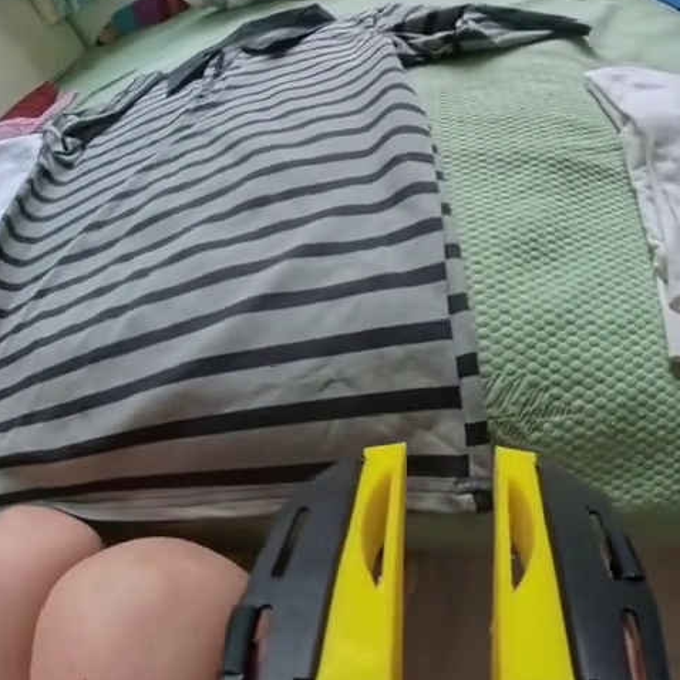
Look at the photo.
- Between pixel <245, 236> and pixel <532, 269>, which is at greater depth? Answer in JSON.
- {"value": "pixel <245, 236>"}
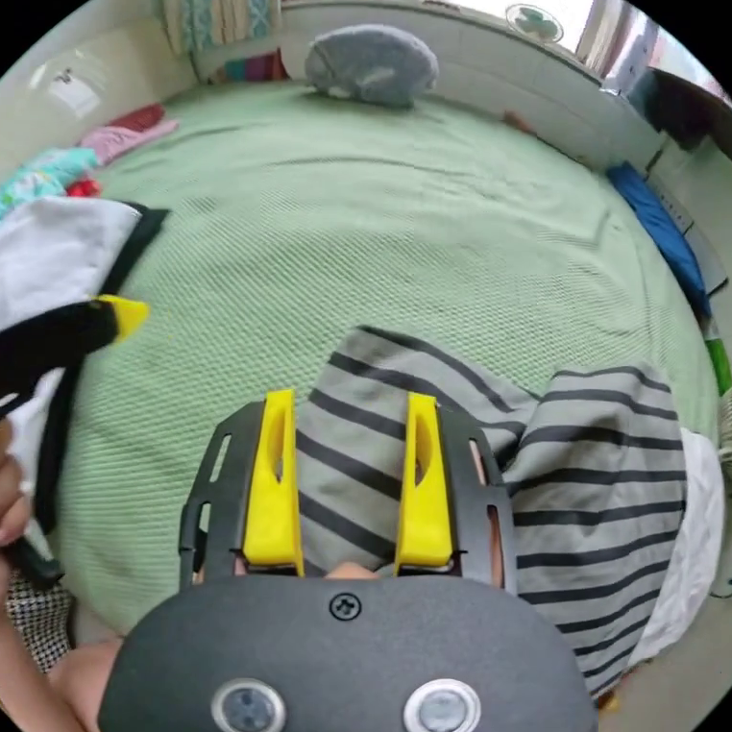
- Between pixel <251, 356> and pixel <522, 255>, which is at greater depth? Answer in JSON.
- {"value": "pixel <522, 255>"}
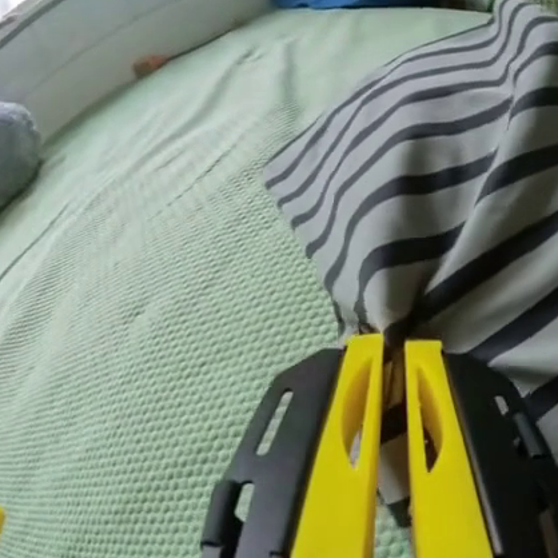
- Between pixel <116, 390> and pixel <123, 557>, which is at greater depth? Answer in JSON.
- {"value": "pixel <116, 390>"}
